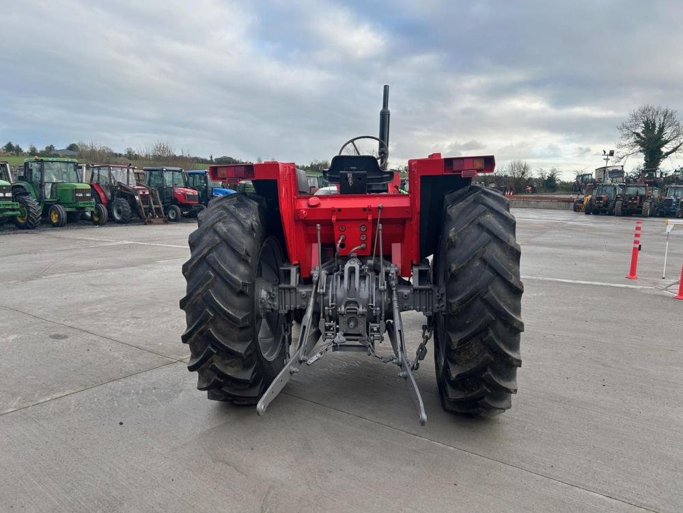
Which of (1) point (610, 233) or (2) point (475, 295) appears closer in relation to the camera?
(2) point (475, 295)

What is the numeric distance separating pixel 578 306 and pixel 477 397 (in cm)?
446

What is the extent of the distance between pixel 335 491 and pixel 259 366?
3.49 ft

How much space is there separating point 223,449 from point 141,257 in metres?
9.05

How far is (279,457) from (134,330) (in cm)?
332

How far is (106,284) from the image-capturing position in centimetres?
788

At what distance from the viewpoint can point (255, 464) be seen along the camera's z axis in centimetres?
275

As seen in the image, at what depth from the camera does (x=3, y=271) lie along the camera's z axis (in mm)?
9055

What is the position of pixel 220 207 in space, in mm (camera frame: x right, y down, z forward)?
(-873, -354, 3322)

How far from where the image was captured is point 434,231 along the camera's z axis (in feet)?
12.3

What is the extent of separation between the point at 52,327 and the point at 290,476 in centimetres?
426

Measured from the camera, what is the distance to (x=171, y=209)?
72.3 feet

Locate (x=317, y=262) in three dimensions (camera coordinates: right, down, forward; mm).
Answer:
(-189, 47, 3688)

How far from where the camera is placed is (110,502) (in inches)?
95.8

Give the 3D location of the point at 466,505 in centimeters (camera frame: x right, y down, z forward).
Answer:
(65, 130, 240)

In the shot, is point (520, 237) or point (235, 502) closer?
point (235, 502)

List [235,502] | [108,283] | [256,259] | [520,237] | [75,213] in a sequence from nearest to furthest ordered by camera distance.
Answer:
[235,502]
[256,259]
[108,283]
[520,237]
[75,213]

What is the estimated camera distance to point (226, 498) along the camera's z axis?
96.7 inches

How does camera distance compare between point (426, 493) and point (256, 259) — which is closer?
point (426, 493)

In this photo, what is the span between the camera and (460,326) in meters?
2.86

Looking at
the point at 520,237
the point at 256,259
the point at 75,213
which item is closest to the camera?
the point at 256,259

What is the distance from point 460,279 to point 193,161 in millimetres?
52793

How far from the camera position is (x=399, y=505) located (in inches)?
94.6
